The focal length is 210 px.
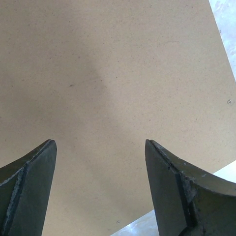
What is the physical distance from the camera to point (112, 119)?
0.231 meters

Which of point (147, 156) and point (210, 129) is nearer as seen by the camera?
point (147, 156)

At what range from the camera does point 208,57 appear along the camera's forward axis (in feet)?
0.757

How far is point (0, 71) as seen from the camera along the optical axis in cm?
18.6

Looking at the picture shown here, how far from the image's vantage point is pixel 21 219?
0.272 ft

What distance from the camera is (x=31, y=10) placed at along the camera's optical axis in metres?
0.175

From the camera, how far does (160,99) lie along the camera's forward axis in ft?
0.773

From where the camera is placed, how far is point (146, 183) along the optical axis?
276mm

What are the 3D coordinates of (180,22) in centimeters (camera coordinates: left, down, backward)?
(-6.0, -9.2, -21.0)

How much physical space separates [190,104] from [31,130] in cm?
17.7

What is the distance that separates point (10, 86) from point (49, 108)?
0.042 m

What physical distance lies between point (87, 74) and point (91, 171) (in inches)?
4.50

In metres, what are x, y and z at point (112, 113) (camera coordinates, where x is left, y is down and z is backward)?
(0.007, -0.004, -0.229)

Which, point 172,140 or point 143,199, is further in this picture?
point 143,199

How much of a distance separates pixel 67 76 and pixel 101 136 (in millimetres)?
76

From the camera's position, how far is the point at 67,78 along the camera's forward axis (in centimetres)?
20.3

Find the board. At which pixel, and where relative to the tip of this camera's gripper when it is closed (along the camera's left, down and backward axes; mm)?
[75,73], offset (29, -62, -55)

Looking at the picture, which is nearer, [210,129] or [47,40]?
[47,40]
